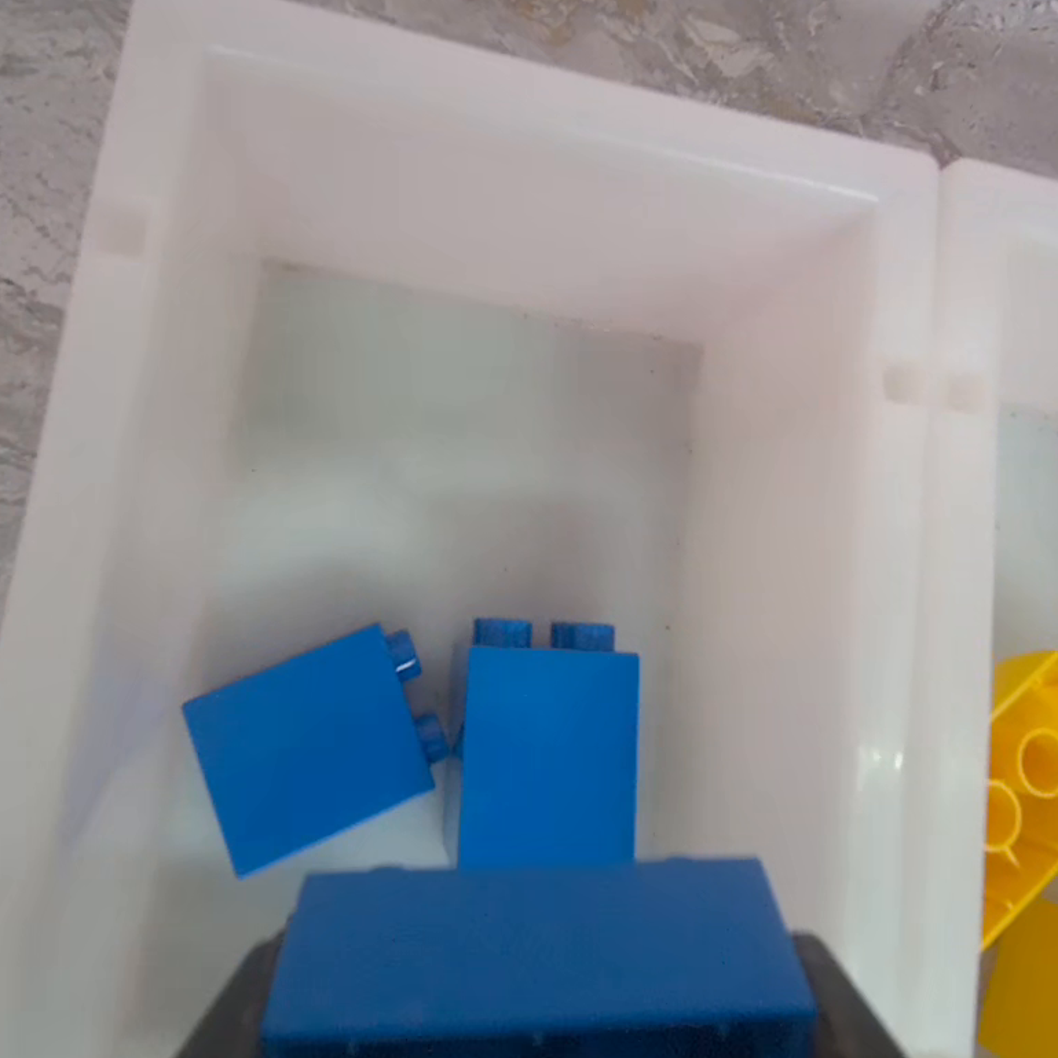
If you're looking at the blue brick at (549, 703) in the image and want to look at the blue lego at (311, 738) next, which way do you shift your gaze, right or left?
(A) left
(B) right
A

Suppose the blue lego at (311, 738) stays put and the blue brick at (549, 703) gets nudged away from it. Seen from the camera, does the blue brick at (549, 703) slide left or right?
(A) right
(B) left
A

